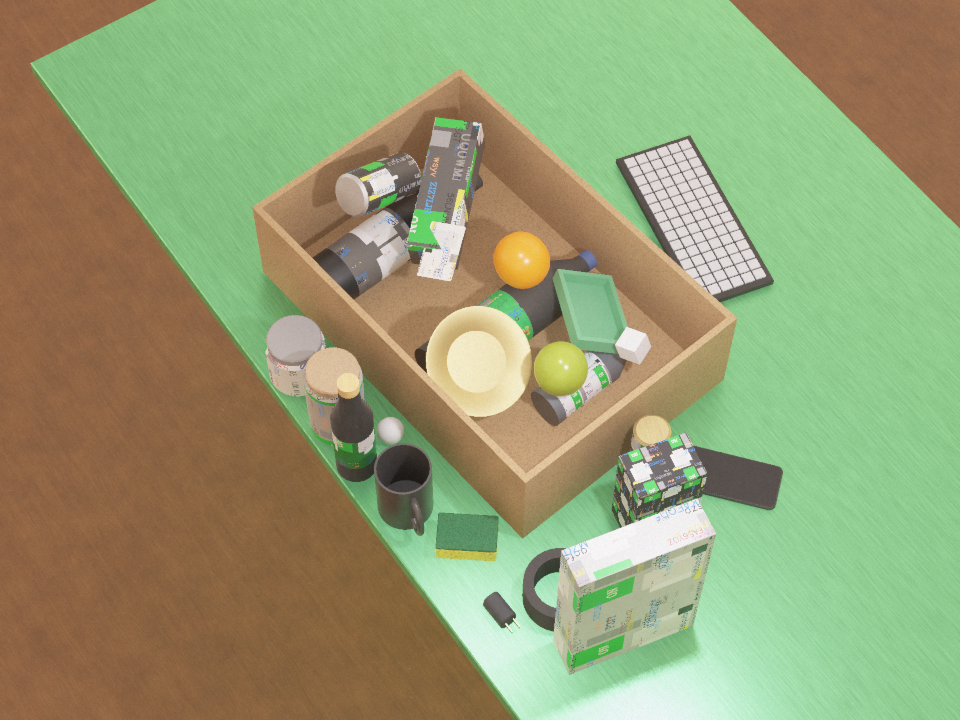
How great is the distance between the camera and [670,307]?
280.6 cm

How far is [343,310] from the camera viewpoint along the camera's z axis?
8.951 ft

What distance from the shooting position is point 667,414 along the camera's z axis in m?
2.760

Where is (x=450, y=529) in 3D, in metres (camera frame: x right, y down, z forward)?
(-0.041, 0.237, 2.662)

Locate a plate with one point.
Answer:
[480,360]

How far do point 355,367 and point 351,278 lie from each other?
214 millimetres

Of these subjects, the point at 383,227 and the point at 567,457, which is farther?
the point at 383,227

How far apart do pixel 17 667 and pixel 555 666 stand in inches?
53.81

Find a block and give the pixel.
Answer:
(633, 345)

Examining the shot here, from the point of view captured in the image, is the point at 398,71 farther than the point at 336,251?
Yes

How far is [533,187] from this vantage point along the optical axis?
2.935 meters

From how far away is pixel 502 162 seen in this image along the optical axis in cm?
297.1

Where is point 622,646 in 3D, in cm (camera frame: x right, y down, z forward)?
(19.3, 38.8, 257.9)

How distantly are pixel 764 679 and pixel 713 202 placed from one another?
0.785 m

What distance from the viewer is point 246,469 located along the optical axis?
376.7 cm

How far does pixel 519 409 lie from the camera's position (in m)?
2.799

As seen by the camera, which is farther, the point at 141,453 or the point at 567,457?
the point at 141,453

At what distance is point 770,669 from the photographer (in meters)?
2.593

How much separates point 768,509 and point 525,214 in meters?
0.617
